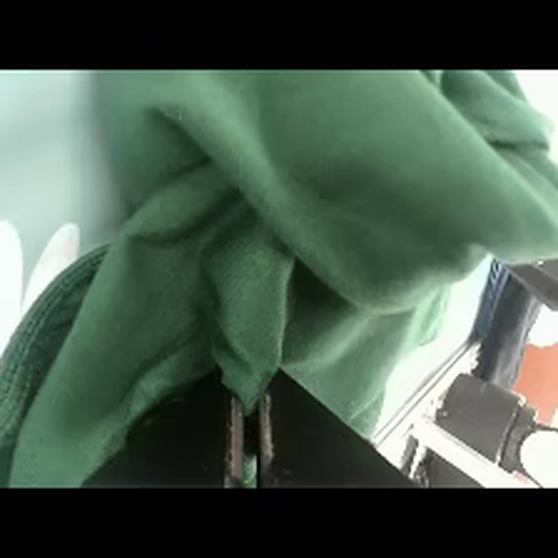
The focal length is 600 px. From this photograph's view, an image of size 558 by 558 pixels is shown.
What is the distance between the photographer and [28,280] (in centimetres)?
16.9

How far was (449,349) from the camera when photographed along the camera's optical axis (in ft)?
2.141

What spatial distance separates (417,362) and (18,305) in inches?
17.70

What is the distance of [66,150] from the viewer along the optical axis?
0.166m

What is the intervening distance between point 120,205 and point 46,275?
33 millimetres

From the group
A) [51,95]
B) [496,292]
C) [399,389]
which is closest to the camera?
[51,95]

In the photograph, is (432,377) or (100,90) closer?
(100,90)

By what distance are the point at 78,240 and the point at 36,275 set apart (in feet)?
0.055

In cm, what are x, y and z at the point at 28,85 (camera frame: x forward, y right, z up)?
(15.1, -5.8, 5.1)

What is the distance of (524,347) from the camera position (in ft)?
2.646

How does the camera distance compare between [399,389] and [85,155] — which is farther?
[399,389]

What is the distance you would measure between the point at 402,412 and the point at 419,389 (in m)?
0.058

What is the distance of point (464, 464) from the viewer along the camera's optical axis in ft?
1.779

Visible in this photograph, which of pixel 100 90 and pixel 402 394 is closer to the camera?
pixel 100 90

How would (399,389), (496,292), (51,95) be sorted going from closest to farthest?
1. (51,95)
2. (399,389)
3. (496,292)

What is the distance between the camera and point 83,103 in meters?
0.166

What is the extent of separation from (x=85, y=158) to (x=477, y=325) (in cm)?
65.1

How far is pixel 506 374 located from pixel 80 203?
73.8 centimetres

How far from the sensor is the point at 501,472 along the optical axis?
533mm

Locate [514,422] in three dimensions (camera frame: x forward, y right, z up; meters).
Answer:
(0.615, 0.261, -0.137)

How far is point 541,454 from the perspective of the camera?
0.563m

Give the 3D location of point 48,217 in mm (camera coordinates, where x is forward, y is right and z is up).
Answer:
(168, -60, 20)

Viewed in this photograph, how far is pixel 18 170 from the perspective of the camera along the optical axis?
0.512ft
